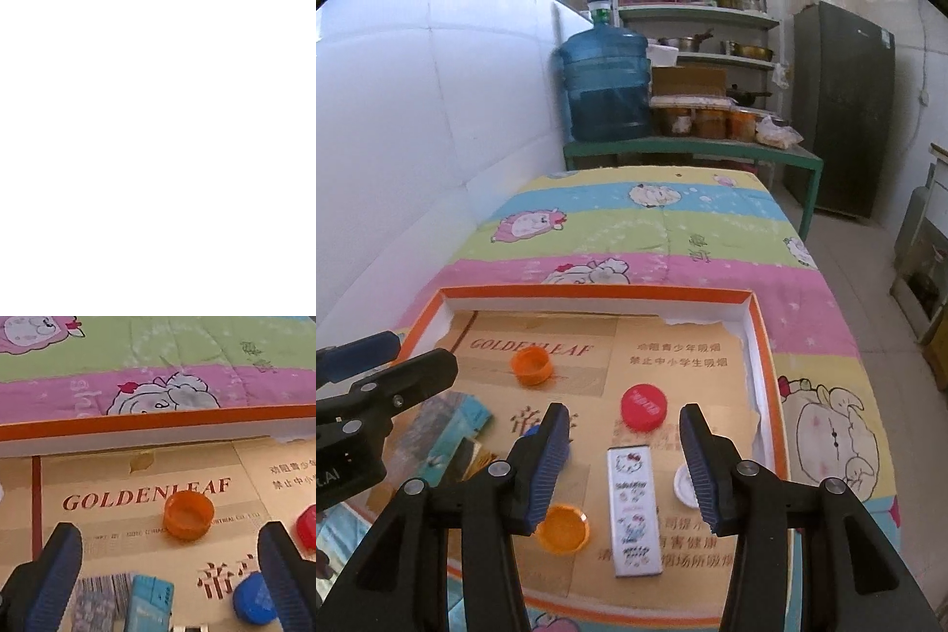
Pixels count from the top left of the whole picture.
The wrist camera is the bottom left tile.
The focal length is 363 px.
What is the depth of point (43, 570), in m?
0.089
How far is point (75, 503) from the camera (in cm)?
22.1
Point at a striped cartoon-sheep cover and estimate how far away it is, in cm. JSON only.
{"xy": [152, 330], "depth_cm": 39.3}
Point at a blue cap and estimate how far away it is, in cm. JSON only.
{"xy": [254, 598], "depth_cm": 17.6}
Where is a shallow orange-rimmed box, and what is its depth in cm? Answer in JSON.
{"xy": [160, 421], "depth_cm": 25.1}
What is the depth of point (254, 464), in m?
0.265
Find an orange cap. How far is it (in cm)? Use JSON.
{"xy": [188, 515], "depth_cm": 21.4}
